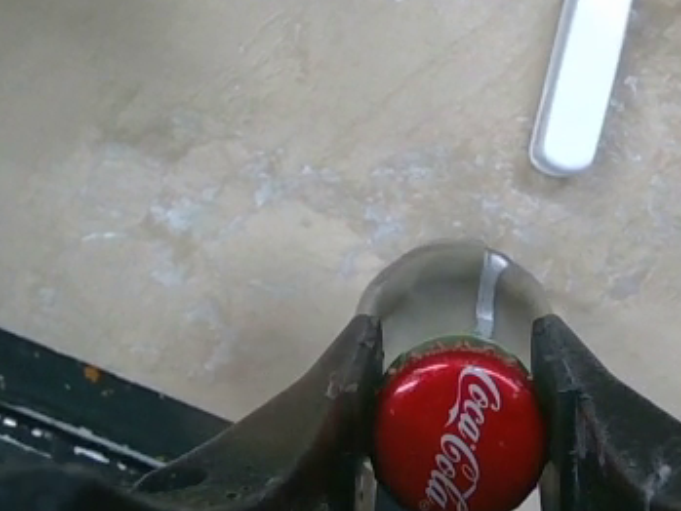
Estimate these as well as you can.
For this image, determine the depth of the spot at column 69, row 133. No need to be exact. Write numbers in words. Forty-one centimetres.
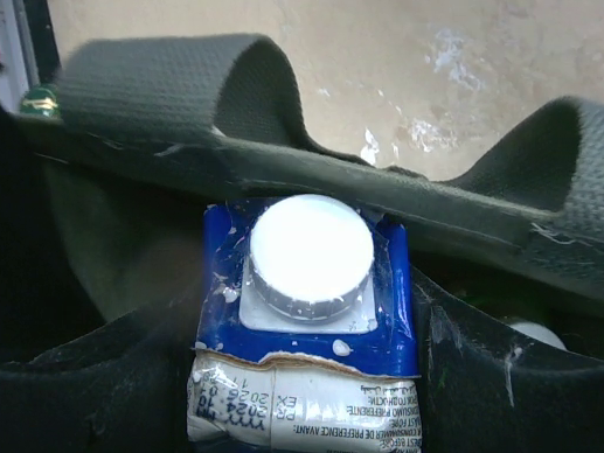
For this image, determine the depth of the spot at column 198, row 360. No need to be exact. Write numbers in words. Ten centimetres.
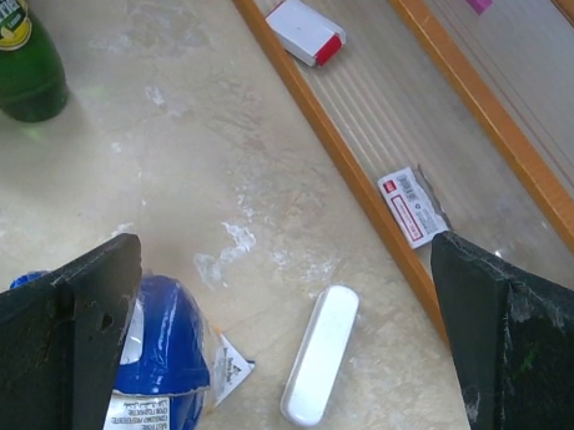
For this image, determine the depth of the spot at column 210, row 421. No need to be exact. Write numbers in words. Thirty-eight centimetres.
